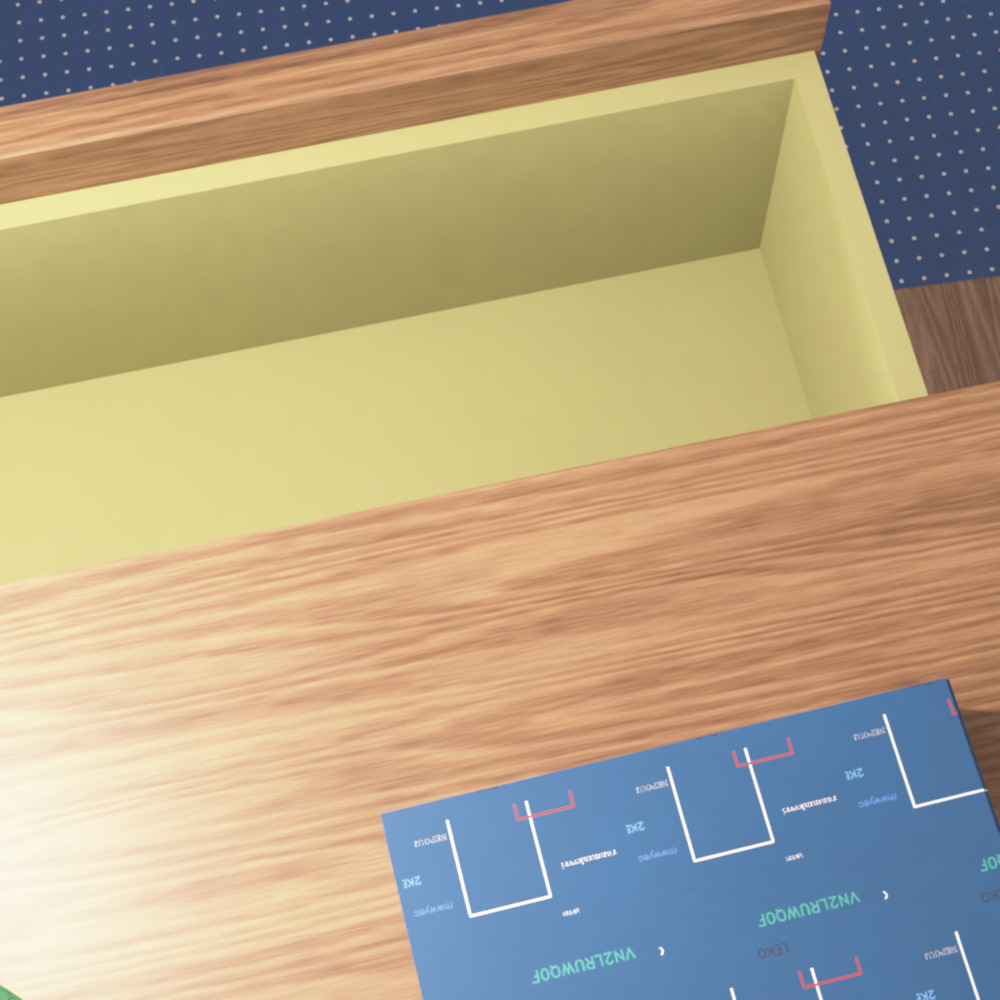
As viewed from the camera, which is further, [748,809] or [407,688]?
[407,688]

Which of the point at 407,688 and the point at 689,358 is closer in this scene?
the point at 407,688

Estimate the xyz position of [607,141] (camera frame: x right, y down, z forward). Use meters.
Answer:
(0.031, -0.105, 0.642)

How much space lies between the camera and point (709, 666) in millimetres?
523

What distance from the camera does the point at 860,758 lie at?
1.608 feet

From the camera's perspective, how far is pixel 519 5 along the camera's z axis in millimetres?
2326

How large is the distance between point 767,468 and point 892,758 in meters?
0.087

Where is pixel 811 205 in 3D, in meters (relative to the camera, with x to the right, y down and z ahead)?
(0.091, -0.086, 0.643)

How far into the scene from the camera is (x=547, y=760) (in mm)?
514

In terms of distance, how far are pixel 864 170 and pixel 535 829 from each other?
6.048 feet

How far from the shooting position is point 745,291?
716 mm

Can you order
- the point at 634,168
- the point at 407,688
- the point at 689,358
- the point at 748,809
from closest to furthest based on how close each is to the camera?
the point at 748,809, the point at 407,688, the point at 634,168, the point at 689,358

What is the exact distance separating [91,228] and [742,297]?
0.216m

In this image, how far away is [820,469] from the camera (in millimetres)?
543

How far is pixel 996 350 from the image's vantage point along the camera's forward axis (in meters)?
1.189

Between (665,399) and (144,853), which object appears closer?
(144,853)

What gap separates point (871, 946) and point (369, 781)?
121mm

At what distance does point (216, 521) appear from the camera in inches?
26.96

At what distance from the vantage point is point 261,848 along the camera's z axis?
506mm

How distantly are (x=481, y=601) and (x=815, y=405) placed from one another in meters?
0.198

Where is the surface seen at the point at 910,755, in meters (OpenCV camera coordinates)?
(0.092, 0.057, 0.490)

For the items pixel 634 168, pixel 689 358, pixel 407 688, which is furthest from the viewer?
pixel 689 358

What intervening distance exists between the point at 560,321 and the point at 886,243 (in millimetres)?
1556
